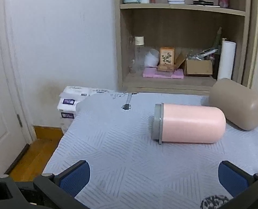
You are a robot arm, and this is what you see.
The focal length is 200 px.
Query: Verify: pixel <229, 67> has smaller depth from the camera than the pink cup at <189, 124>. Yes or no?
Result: No.
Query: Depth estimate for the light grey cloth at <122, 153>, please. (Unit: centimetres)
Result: 30.7 cm.
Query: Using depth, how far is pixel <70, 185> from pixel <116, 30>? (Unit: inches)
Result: 27.9 in.
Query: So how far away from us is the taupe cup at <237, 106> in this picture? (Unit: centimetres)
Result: 33.6 cm.
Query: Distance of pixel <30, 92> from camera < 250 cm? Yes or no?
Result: Yes.
